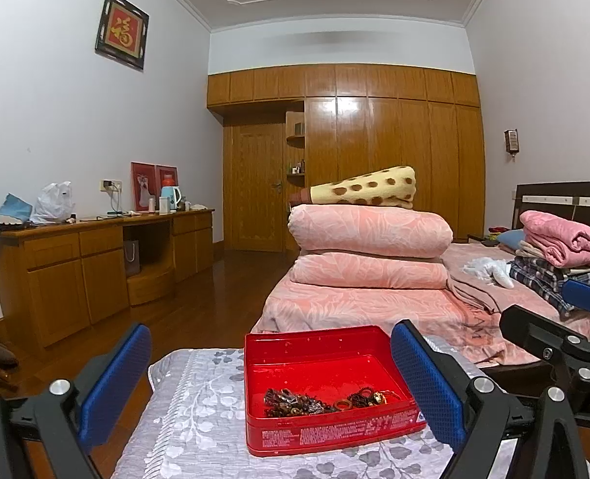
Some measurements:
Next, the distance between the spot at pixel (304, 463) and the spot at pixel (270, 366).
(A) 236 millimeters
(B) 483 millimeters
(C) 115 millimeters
(A)
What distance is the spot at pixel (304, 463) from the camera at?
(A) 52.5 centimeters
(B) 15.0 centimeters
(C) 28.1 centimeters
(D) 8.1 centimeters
(C)
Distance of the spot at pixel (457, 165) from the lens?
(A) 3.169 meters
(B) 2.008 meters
(A)
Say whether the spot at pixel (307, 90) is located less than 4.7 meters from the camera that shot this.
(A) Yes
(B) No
(A)
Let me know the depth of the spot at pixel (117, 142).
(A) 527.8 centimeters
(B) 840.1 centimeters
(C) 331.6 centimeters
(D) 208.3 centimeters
(D)
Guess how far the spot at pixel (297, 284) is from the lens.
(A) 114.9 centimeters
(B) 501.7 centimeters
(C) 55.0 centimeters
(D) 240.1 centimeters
(A)
